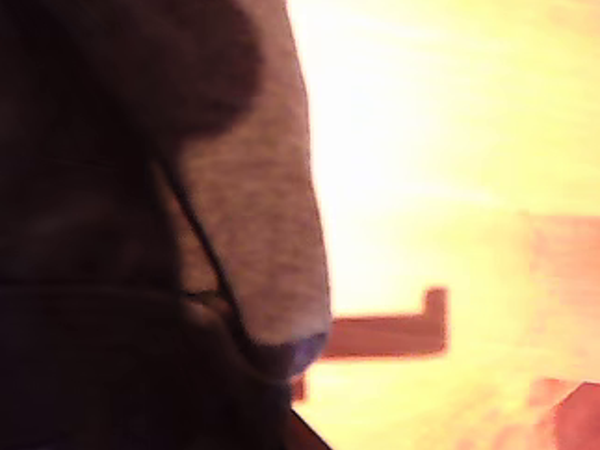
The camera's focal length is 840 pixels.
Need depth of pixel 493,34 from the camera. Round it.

9 inches

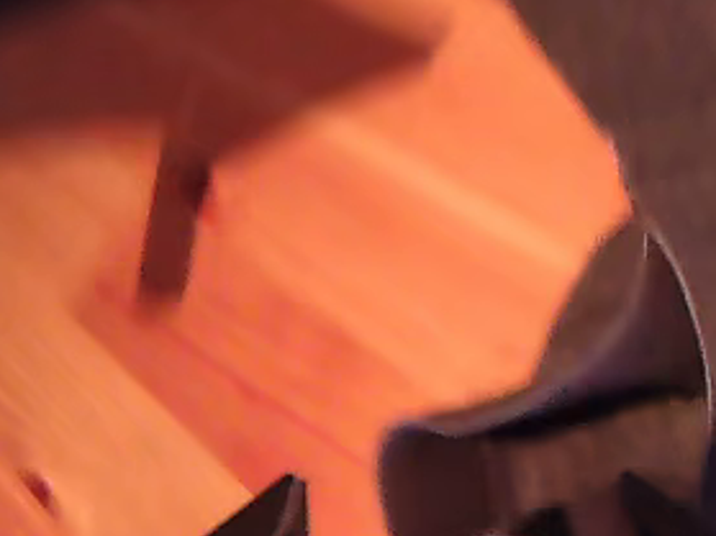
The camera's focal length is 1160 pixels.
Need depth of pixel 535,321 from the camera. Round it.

10 inches

